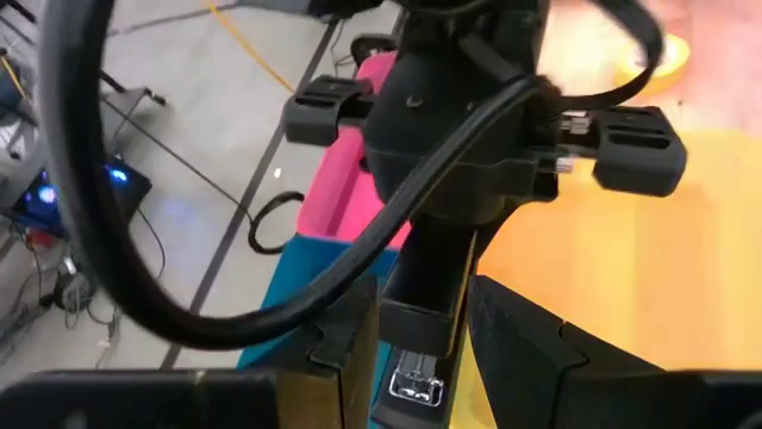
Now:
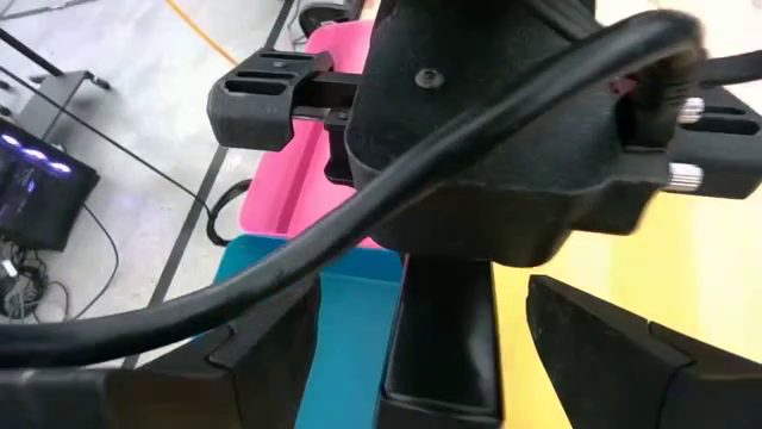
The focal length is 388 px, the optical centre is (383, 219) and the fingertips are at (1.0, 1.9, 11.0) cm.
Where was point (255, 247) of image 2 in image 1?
[312, 247]
